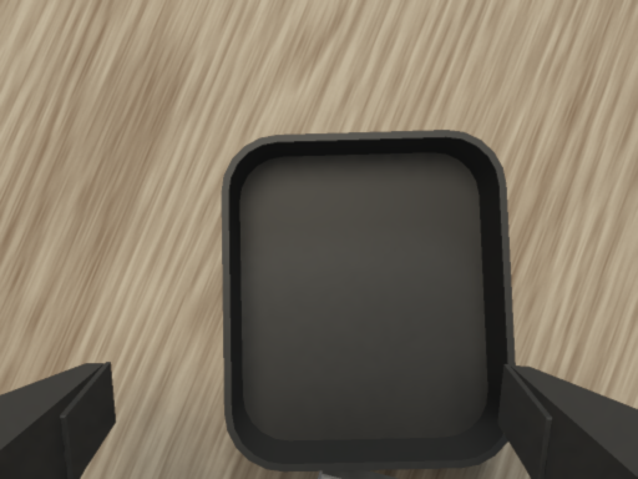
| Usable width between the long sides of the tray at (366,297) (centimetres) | 7.1 |
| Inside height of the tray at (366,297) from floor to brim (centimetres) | 1.7 |
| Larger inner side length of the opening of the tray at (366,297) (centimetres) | 8.2 |
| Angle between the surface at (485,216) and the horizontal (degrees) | 89 |
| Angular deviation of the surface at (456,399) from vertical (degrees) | 90 |
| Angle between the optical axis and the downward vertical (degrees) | 4 |
